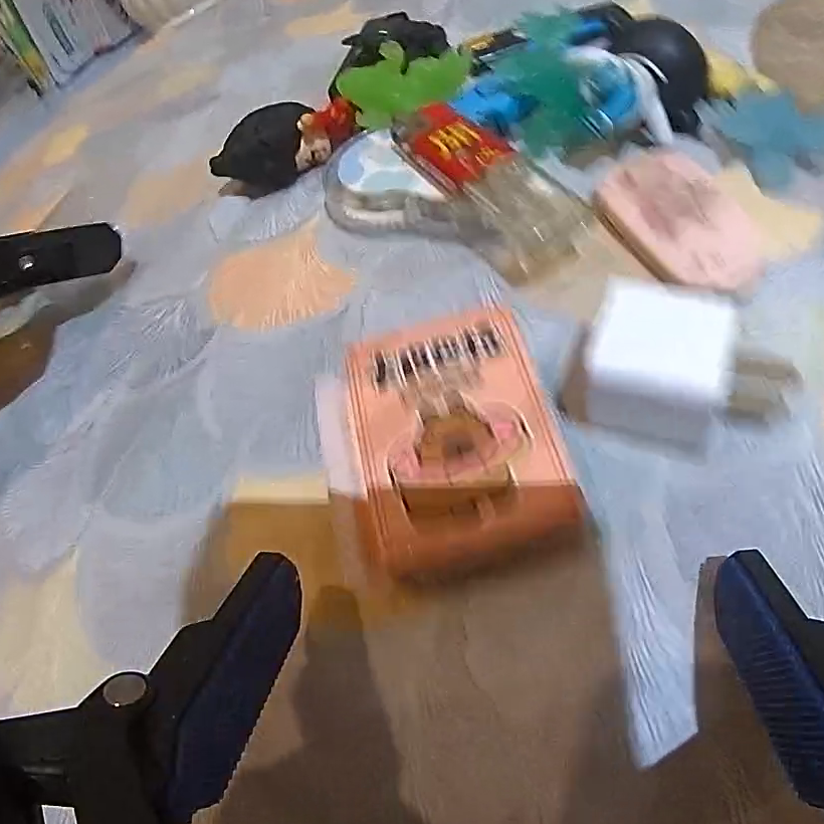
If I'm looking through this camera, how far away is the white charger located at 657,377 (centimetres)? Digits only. 12.1
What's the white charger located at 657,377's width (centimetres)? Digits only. 3.6
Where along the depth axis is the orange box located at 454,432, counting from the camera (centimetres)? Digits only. 12.2
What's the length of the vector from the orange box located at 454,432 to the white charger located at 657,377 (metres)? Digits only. 0.042
